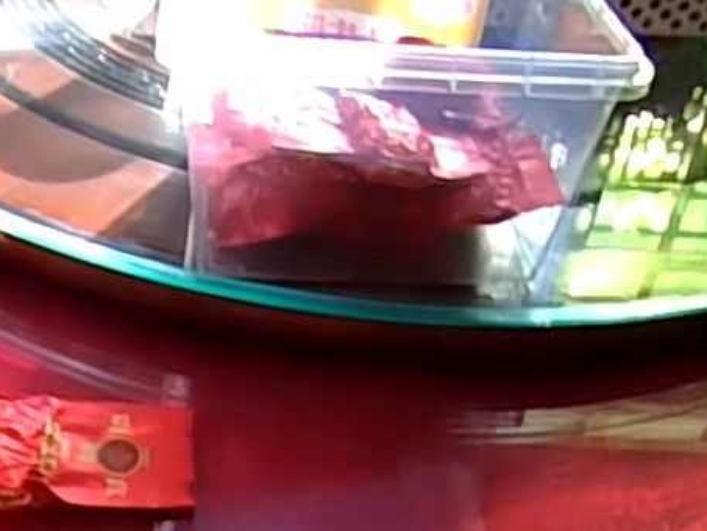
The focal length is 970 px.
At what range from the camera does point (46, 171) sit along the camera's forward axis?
0.492 m

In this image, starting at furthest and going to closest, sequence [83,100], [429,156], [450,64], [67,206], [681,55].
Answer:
[681,55], [83,100], [67,206], [429,156], [450,64]

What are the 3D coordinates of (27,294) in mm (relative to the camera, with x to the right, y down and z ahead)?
(-169, 15, 496)

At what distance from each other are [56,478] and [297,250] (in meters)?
0.148

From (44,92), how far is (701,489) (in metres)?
0.405

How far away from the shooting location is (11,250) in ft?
1.584

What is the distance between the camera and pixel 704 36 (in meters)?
0.696

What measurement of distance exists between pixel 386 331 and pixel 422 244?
7.4 centimetres

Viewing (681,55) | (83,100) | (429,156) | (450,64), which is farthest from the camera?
(681,55)

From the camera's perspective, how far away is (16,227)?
1.519 feet

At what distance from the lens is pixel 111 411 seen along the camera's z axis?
1.366ft

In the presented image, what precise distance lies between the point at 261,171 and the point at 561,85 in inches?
5.24

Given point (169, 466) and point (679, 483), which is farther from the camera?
point (679, 483)

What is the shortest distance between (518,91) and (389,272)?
12.0 cm

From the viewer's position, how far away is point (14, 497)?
36.8 centimetres

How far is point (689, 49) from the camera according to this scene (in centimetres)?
72.7

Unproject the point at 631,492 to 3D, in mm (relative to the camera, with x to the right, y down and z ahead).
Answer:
(123, 100, 432)

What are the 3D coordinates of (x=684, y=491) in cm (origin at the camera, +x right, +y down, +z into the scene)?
(14.8, 10.1, 43.8)

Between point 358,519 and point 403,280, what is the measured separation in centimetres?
16.6

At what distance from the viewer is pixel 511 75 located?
1.230ft

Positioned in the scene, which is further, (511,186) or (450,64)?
(511,186)

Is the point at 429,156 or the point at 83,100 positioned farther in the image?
the point at 83,100

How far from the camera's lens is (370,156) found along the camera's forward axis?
16.26 inches
